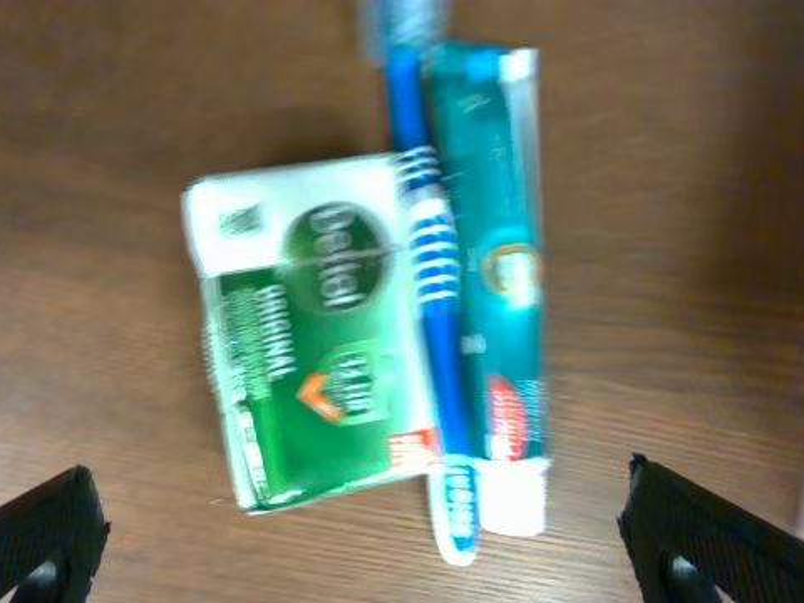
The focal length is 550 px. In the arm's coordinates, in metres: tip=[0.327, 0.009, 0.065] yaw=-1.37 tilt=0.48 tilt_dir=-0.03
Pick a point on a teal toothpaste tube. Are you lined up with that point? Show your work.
Teal toothpaste tube: at (484, 76)
Spot straight below the gripper: (342, 435)
Gap right in the picture ≈ 0.042 m
Gap up in the picture ≈ 0.103 m
Picture right, in the arm's axes = (cos(yaw), sin(yaw)) = (cos(-1.37), sin(-1.37)) = (0.199, -0.980)
Picture up, in the arm's axes = (-sin(yaw), cos(yaw)) = (0.980, 0.199)
Move = gap right · picture right + gap up · picture up = 0.042 · (0.199, -0.980) + 0.103 · (0.980, 0.199) = (0.109, -0.021) m
Target = tip + move = (0.327, 0.009) + (0.109, -0.021) = (0.436, -0.012) m
Distance to move = √(0.109² + (-0.021)²) = 0.111 m
Lined up (within 0.02 m)? 0.111 ≥ 0.02, so no
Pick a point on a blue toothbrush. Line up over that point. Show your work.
Blue toothbrush: at (431, 233)
Spot straight below the gripper: (342, 435)
Gap right in the picture ≈ 0.026 m
Gap up in the picture ≈ 0.055 m
Picture right, in the arm's axes = (cos(yaw), sin(yaw)) = (cos(-1.37), sin(-1.37)) = (0.199, -0.980)
Picture up, in the arm's axes = (-sin(yaw), cos(yaw)) = (0.980, 0.199)
Move = gap right · picture right + gap up · picture up = 0.026 · (0.199, -0.980) + 0.055 · (0.980, 0.199) = (0.059, -0.015) m
Target = tip + move = (0.327, 0.009) + (0.059, -0.015) = (0.386, -0.006) m
Distance to move = √(0.059² + (-0.015)²) = 0.061 m
Lined up already (within 0.02 m)? 0.061 ≥ 0.02, so no
